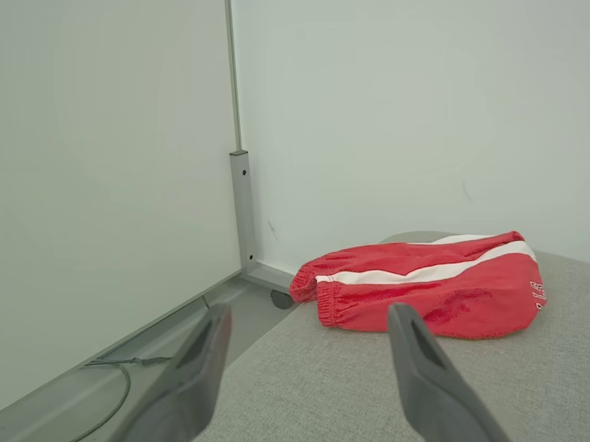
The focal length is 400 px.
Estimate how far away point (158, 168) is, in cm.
74.6
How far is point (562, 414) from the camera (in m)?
0.273
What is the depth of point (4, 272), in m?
0.589
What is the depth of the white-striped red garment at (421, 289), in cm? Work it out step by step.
Actual size ≈ 24.6 cm
Edges: (293, 297), (541, 282)
Apparent size = √((541 - 293)² + (297 - 282)²) = 248 px
Depth = focal length × actual size / apparent size = 400 × 24.6 / 248 = 39.7 cm
